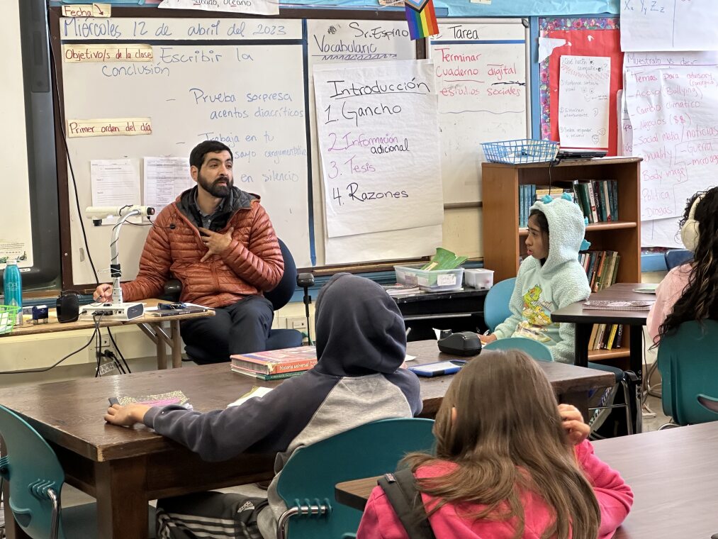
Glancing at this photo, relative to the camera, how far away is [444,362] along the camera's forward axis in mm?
2768

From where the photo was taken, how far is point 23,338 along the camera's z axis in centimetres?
432

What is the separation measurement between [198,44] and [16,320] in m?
1.68

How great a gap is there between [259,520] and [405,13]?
3.56 metres

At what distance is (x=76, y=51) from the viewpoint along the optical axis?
437 cm

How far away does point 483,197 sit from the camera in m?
5.28

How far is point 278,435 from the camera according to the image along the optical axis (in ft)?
6.67

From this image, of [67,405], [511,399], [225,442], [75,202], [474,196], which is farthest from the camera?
[474,196]

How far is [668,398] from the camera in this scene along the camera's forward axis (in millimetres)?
3166

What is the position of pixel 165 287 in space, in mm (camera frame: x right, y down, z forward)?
(-885, 83, 4270)

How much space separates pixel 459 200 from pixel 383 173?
0.50 metres

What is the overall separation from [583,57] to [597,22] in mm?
226

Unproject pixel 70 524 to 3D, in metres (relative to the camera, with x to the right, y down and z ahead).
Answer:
(-0.71, 0.63, 2.31)

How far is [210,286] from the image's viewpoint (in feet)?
14.2

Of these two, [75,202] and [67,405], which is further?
[75,202]

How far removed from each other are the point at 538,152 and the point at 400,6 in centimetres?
108

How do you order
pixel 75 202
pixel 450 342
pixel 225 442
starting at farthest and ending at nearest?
pixel 75 202 → pixel 450 342 → pixel 225 442

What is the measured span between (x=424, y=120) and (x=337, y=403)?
3321 millimetres

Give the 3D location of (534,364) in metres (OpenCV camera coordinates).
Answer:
(0.26, 0.14, 1.41)

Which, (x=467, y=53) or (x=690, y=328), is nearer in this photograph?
(x=690, y=328)

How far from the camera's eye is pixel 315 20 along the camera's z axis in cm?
483

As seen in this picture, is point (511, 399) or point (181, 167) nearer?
point (511, 399)

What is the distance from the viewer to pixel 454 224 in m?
5.25
